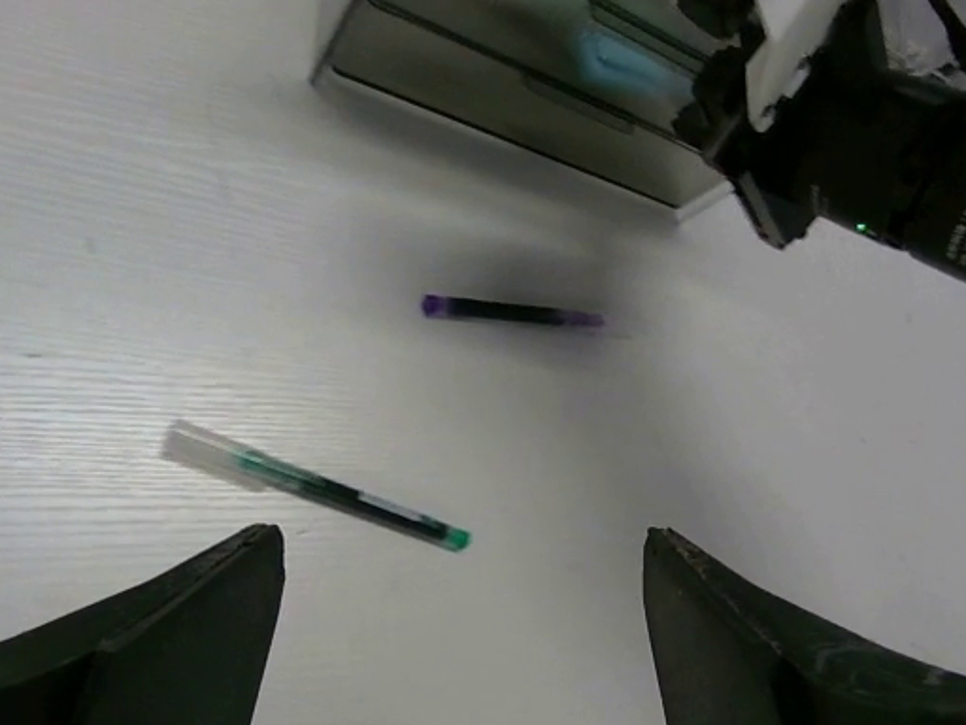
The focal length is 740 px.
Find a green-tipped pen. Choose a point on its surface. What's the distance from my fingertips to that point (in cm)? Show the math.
Where the fingertips would meet: pixel (459, 543), depth ~ 14.9 cm
Green-tipped pen: pixel (312, 488), depth ~ 32.1 cm
Forward = object depth - fingertip depth = 32.1 - 14.9 = 17.2 cm
Right of the fingertips ~ -7.0 cm
Down from the fingertips ~ -0.5 cm
Total distance = sqrt(forward**2 + right**2 + down**2) = sqrt(17.2**2 + (-7.0)**2 + (-0.5)**2) = 18.6 cm
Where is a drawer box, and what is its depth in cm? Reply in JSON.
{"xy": [519, 85], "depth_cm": 37.6}
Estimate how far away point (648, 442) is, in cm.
43.6
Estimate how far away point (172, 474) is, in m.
0.298
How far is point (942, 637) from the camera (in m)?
0.556
